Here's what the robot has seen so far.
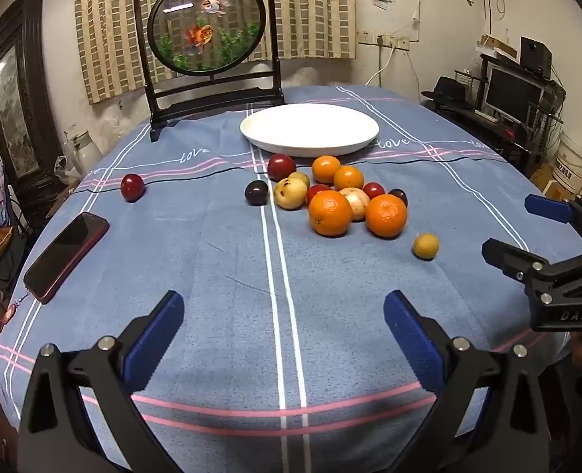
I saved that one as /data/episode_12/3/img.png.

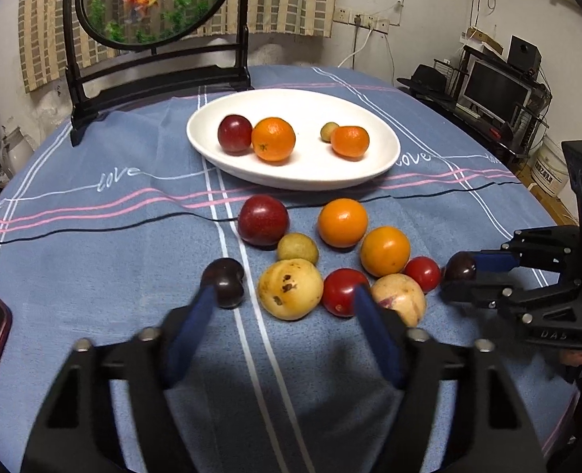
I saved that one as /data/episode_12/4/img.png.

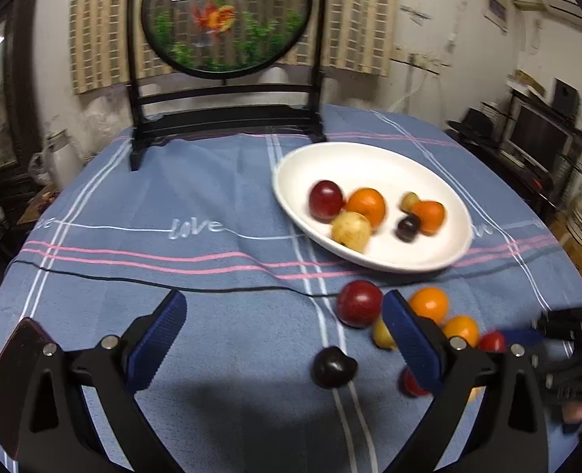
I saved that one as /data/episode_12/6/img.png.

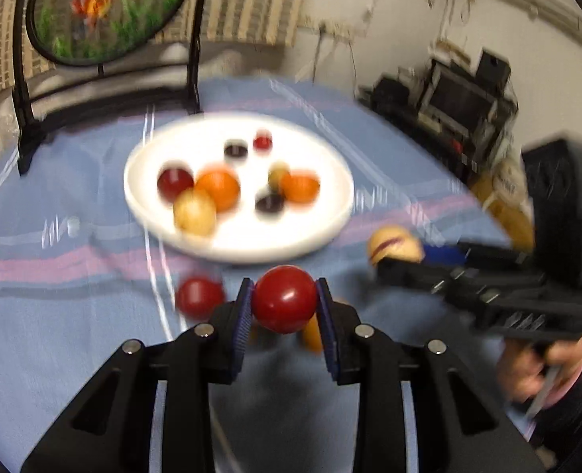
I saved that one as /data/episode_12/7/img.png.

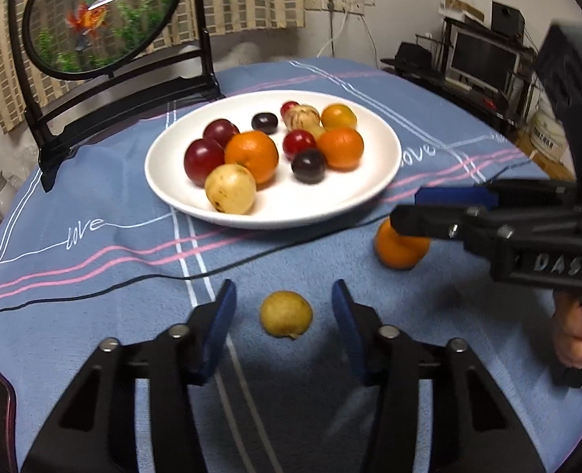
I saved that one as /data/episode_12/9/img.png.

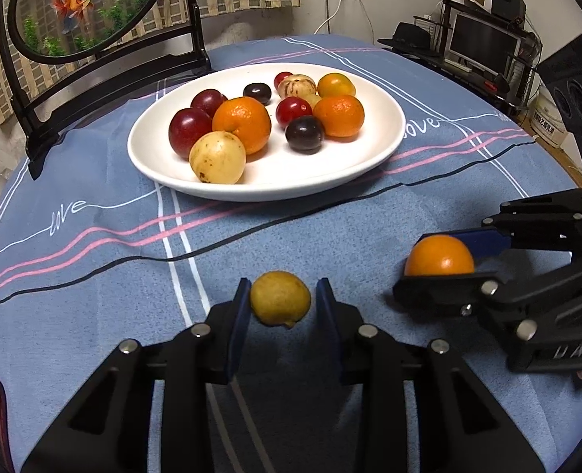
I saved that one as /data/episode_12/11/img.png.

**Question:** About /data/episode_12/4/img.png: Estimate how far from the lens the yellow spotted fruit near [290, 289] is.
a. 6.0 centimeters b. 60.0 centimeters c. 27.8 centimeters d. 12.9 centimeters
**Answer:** d

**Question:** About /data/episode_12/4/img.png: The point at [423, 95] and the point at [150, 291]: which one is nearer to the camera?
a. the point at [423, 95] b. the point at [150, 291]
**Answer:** b

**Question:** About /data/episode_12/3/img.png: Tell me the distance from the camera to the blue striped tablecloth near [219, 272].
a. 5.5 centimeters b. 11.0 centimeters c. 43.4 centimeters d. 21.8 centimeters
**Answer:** d

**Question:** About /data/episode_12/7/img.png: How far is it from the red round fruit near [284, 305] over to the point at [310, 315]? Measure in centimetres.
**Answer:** 1.5 centimeters.

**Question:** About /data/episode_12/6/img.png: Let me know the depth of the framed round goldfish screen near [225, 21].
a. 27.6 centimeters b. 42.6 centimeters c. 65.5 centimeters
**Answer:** a

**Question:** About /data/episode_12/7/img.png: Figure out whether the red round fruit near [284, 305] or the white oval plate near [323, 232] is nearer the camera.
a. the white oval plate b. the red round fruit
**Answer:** b

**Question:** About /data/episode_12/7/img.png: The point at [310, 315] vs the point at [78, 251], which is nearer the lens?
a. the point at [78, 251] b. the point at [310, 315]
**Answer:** b

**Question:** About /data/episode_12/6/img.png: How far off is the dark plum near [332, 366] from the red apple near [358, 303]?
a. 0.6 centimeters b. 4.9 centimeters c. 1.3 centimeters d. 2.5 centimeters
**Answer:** b

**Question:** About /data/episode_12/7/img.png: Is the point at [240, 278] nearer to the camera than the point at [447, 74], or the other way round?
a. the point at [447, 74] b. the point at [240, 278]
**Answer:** b

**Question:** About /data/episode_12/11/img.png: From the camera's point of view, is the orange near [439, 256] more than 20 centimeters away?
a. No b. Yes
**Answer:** a

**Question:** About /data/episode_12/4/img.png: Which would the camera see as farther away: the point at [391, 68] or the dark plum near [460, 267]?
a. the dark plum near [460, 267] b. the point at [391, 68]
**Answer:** b

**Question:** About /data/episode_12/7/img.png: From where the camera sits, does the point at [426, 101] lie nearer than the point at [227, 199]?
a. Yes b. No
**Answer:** b

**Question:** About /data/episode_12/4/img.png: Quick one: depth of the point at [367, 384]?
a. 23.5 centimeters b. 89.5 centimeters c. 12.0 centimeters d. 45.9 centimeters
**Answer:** c

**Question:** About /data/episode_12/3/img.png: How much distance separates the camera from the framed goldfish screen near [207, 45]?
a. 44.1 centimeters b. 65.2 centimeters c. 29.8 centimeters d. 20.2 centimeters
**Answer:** a

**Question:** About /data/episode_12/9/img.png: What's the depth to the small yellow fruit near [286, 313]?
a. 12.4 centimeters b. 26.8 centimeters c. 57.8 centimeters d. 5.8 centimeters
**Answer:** a

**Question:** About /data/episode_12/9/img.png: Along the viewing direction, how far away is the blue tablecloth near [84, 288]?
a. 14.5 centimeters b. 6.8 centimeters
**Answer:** a

